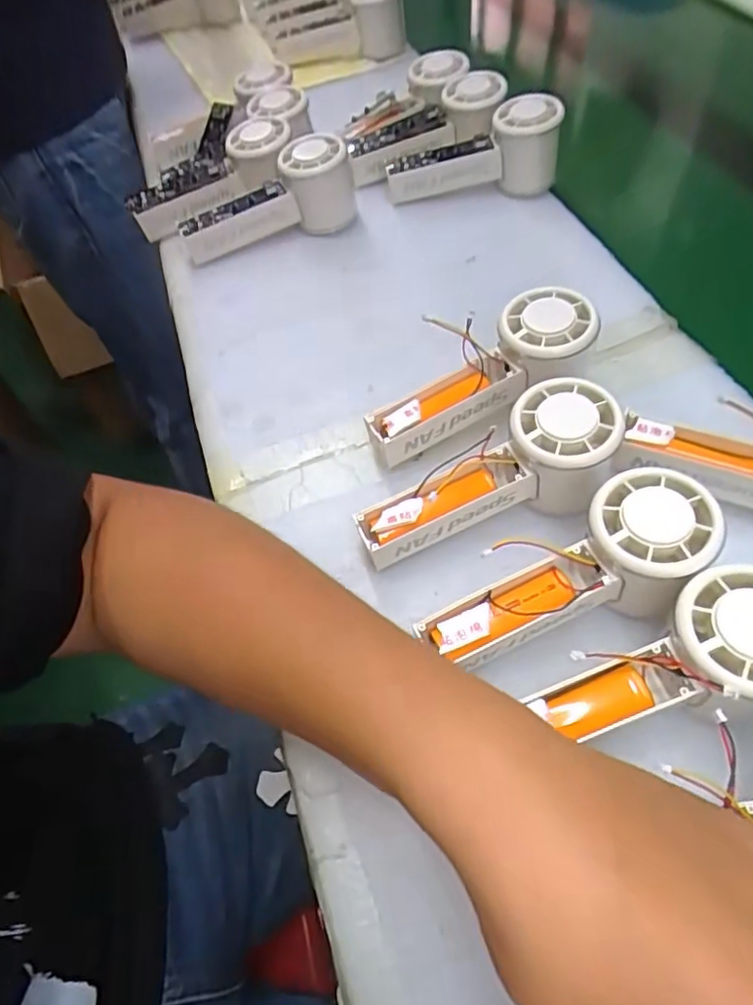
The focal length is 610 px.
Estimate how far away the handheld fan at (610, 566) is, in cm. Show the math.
Endpoints: (464, 668), (705, 487)
Physical size ≈ 14.9 cm
Apparent size = √((705 − 464)² + (668 − 487)²) = 301 px
Distance = focal length × physical size ÷ apparent size = 610 × 14.9 ÷ 301 = 30.2 cm
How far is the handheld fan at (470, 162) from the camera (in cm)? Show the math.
Endpoints: (386, 166), (557, 156)
Physical size ≈ 14.9 cm
Apparent size = √((557 − 386)² + (166 − 156)²) = 171 px
Distance = focal length × physical size ÷ apparent size = 610 × 14.9 ÷ 171 = 53.2 cm
